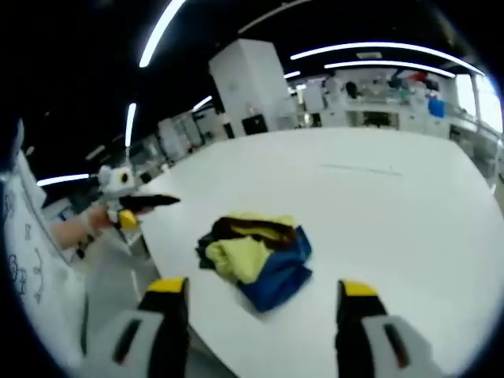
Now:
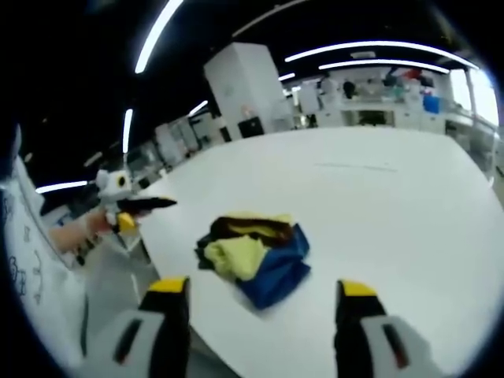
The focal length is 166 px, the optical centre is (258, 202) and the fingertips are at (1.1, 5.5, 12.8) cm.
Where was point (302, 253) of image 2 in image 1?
[304, 257]
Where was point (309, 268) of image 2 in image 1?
[311, 272]
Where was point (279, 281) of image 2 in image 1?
[280, 285]
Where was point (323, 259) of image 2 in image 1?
[325, 262]
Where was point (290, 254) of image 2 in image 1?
[292, 258]
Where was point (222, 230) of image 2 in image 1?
[224, 230]
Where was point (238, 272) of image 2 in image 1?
[239, 274]
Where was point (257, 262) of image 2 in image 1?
[258, 265]
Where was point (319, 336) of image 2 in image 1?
[320, 338]
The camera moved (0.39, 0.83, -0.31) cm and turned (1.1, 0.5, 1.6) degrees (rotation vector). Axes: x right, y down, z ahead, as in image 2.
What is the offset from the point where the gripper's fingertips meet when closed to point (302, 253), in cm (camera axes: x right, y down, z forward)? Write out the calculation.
In image 1: (304, 257)
Lens distortion: small
Corrected for the turn = (304, 257) rotated by (-1.1, -0.5, -1.6) degrees = (304, 259)
Parallax in y = 259 − 253 = 6 px, too small to triangulate
Depth ≈ 23.7 cm
Right of the camera ≈ 6.5 cm
Down from the camera ≈ 7.7 cm
Offset = (right, down, depth) − fingertips = (6.5, 7.7, 23.7) − (1.1, 5.5, 12.8) = (5.4, 2.2, 10.9) cm
If I closed now, would that point be between the fingertips? no
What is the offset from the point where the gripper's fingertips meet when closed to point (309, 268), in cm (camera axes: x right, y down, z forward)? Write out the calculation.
In image 1: (311, 272)
Lens distortion: small
Corrected for the turn = (311, 272) rotated by (-1.1, -0.5, -1.6) degrees = (312, 274)
Parallax in y = 274 − 268 = 6 px, too small to triangulate
Depth ≈ 23.2 cm
Right of the camera ≈ 7.8 cm
Down from the camera ≈ 10.0 cm
Offset = (right, down, depth) − fingertips = (7.8, 10.0, 23.2) − (1.1, 5.5, 12.8) = (6.7, 4.5, 10.4) cm
If I closed now, would that point be between the fingertips? no
